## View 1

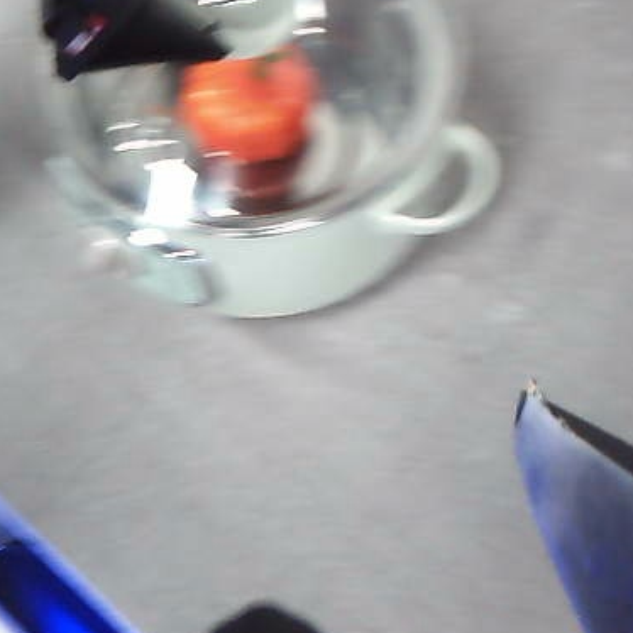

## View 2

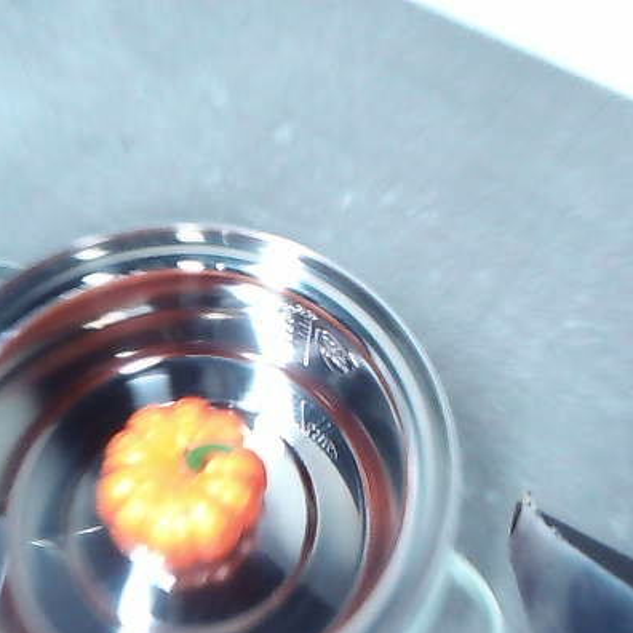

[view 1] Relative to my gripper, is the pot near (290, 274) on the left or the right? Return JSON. {"answer": "right"}
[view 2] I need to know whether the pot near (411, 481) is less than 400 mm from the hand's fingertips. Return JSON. {"answer": true}
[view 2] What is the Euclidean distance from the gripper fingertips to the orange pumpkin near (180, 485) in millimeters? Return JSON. {"answer_mm": 196}
